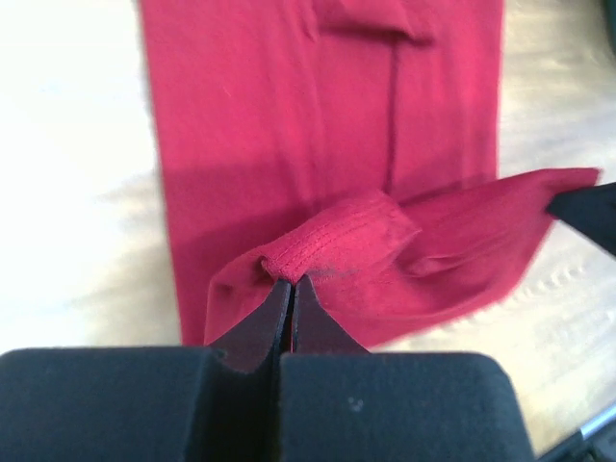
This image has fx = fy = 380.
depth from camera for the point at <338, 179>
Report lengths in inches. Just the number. 10.2
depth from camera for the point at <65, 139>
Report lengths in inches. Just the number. 7.4
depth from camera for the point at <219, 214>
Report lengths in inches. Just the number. 8.9
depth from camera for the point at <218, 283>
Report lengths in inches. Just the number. 7.4
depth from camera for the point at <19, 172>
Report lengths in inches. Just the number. 7.2
